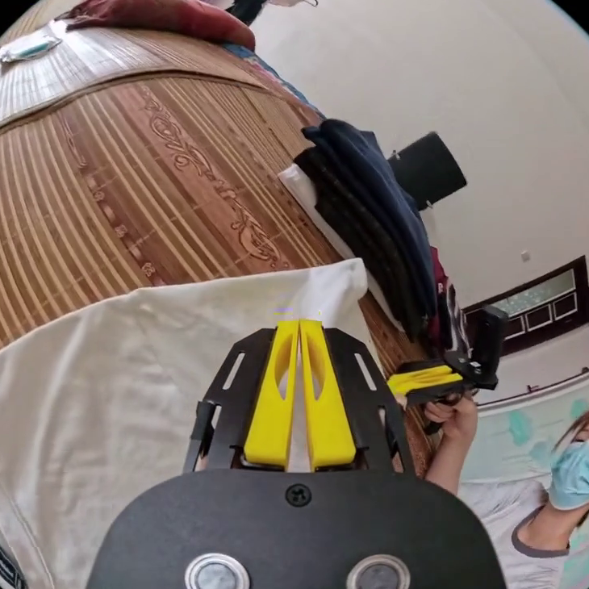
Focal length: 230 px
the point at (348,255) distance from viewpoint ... 37.6 centimetres
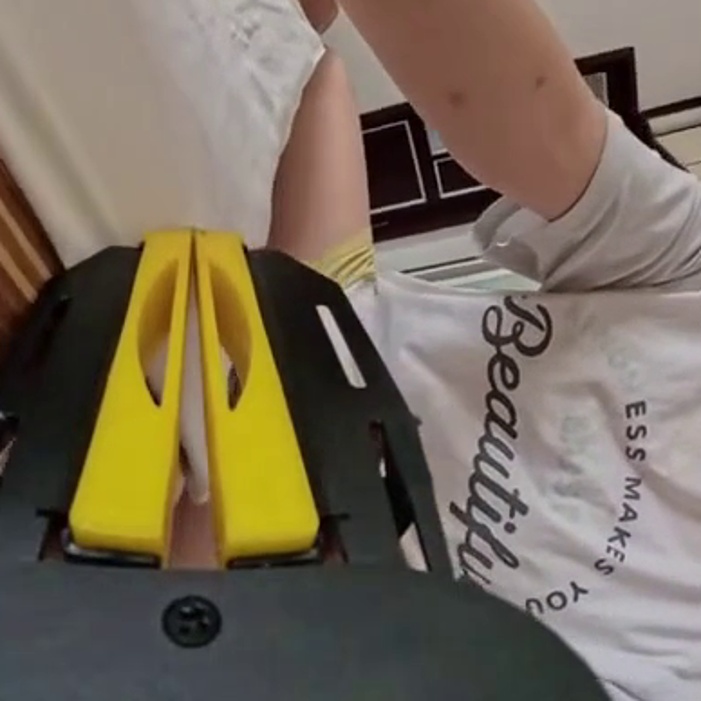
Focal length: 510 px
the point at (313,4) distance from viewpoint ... 71.6 centimetres
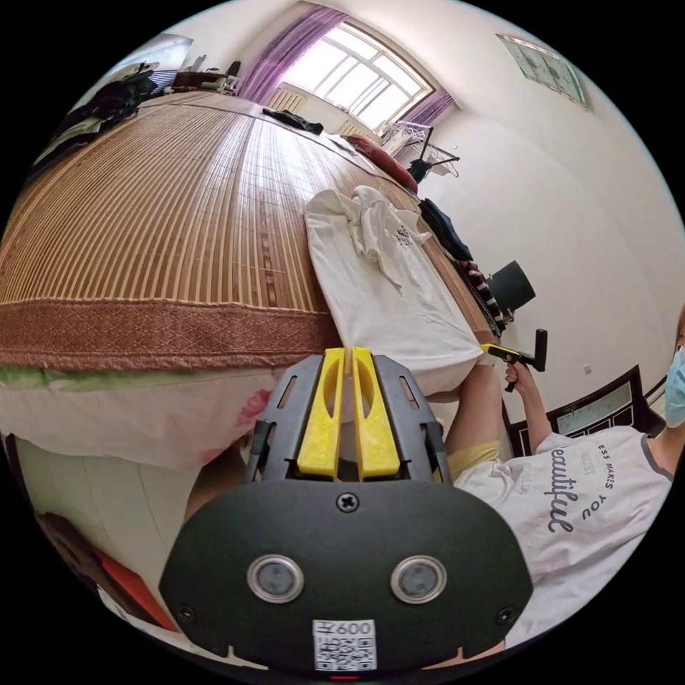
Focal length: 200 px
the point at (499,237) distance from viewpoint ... 233.6 centimetres
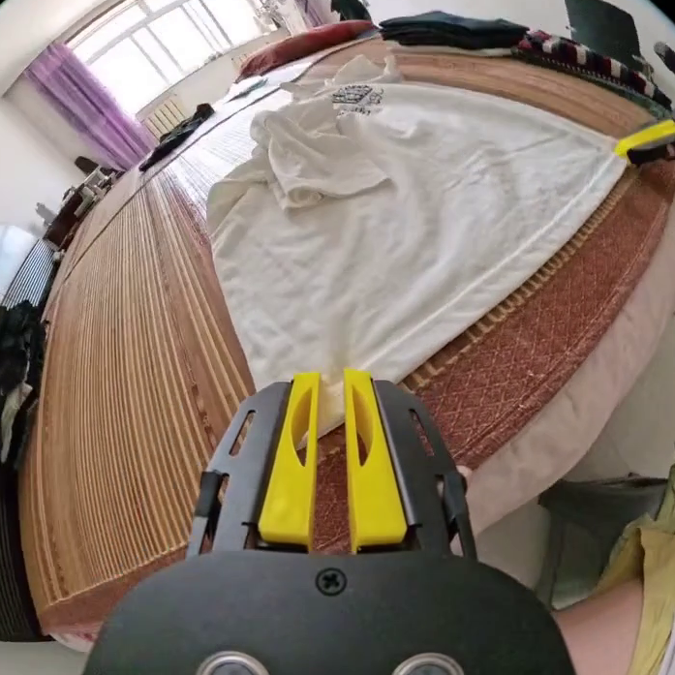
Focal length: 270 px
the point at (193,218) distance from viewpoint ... 48.4 centimetres
